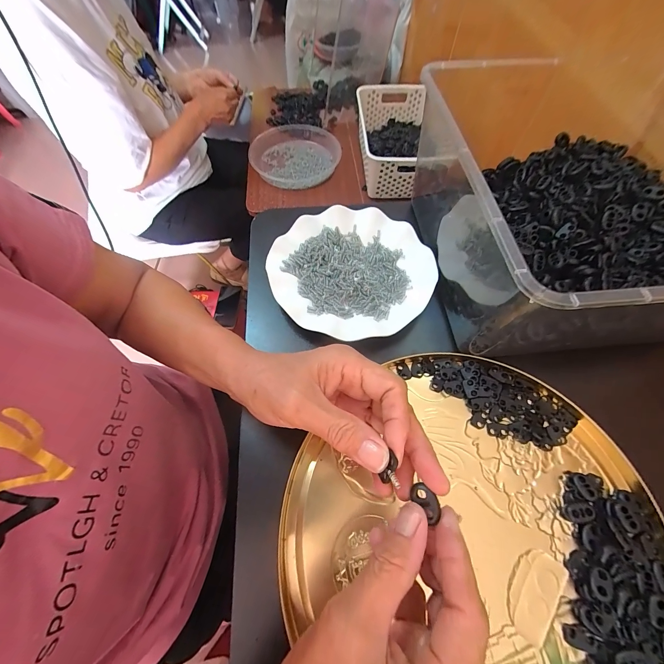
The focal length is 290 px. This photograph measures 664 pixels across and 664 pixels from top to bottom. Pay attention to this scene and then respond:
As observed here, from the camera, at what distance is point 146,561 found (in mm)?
242

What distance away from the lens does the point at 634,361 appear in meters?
0.333

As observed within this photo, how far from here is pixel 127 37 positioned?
650mm

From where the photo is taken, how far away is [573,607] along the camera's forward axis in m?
0.215

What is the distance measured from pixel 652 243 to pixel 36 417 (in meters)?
0.544

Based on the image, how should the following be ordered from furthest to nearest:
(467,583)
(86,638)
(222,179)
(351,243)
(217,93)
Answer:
(222,179)
(217,93)
(351,243)
(86,638)
(467,583)

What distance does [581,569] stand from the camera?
0.736ft

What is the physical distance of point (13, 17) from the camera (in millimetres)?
484

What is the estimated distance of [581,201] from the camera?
1.059 ft

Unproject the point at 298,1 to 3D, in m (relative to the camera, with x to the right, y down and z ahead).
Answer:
(-0.133, -1.328, 1.170)

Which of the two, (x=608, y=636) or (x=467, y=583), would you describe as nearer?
(x=467, y=583)

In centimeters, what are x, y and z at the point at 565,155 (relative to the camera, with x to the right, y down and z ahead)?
(29.3, -22.2, 36.6)

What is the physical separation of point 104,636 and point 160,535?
64 millimetres

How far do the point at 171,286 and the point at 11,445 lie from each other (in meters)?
0.194

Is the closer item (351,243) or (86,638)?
(86,638)

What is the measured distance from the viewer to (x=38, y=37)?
0.508m

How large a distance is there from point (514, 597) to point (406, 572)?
5.73 inches

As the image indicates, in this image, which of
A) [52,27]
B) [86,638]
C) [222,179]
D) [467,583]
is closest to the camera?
[467,583]

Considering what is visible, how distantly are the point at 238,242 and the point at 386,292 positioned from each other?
2.463 feet

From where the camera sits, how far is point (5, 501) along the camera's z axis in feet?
0.520

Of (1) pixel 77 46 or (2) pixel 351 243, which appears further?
(1) pixel 77 46

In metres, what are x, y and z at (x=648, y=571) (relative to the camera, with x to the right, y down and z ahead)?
(0.238, 0.181, 0.220)

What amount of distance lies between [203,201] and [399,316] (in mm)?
810
